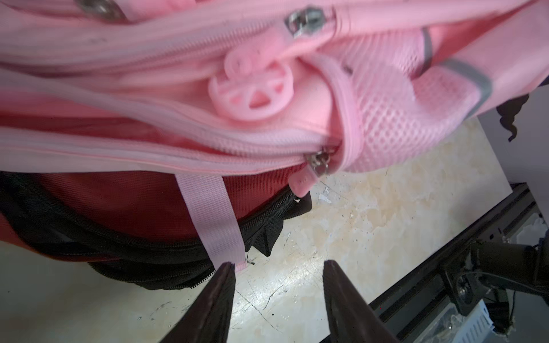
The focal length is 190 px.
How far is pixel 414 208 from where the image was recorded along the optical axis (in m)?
0.319

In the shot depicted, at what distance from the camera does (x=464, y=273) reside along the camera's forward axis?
29.6cm

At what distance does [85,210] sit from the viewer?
11.7 cm

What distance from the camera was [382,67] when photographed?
0.260ft

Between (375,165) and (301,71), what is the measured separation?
0.049 meters

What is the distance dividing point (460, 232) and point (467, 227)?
0.028 metres

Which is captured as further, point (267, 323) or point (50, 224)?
point (267, 323)

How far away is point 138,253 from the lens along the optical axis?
121 mm

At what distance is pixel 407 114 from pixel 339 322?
0.081 meters

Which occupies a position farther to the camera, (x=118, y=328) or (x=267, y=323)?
(x=267, y=323)

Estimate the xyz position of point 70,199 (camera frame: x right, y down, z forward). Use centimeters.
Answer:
(-12.3, 1.9, 11.4)

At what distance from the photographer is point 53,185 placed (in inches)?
4.40

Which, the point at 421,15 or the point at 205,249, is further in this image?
the point at 205,249

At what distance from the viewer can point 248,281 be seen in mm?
202

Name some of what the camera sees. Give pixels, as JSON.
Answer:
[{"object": "metal zipper slider", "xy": [321, 162]}, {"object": "mesh side pocket", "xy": [394, 107]}]

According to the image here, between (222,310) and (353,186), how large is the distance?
0.816 ft

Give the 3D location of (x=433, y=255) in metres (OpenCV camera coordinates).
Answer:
(0.255, 0.135, 0.308)

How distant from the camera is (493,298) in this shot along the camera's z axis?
29.9cm
